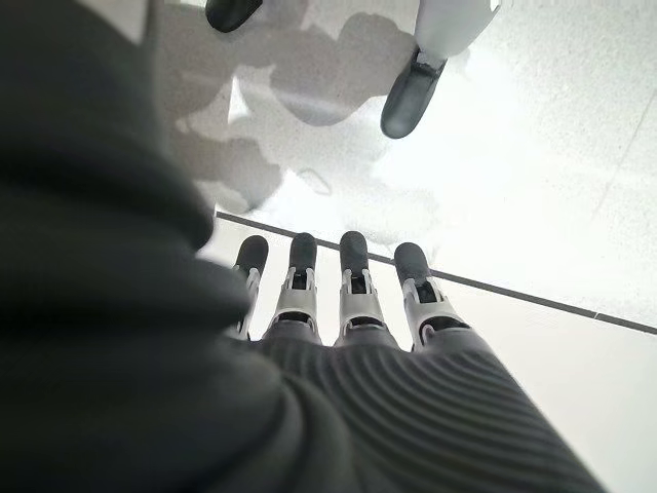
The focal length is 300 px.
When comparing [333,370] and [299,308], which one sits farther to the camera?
[299,308]

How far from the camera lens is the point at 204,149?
60.8cm

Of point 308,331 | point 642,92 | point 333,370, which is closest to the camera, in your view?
point 333,370

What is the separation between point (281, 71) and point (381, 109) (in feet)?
0.623

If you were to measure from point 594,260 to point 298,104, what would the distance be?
23.93 inches

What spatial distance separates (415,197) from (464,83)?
20.1 cm

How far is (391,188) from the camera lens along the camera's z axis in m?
0.574

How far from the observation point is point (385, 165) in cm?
56.6

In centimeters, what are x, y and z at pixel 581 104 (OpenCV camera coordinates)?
(46.0, -23.5, 49.6)

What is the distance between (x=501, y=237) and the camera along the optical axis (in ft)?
1.849

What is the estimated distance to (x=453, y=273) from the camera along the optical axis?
592 mm

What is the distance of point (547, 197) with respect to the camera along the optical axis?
1.766 feet

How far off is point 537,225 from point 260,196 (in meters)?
0.516

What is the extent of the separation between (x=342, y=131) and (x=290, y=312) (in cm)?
51.2

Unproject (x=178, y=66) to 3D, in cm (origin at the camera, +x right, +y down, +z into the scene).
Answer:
(-23.4, -34.2, 57.8)

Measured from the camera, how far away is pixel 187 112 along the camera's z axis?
1.957 ft

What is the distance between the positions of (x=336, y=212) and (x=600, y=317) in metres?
0.535

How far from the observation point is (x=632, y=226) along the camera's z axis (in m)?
0.524

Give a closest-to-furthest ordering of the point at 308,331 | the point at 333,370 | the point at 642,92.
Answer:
the point at 333,370, the point at 308,331, the point at 642,92

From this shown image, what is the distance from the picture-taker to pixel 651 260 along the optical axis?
1.739 ft

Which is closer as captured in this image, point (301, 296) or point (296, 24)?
point (301, 296)

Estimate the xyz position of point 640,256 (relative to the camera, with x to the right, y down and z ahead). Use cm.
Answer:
(60.5, 1.7, 53.3)

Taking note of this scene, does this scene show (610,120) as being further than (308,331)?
Yes
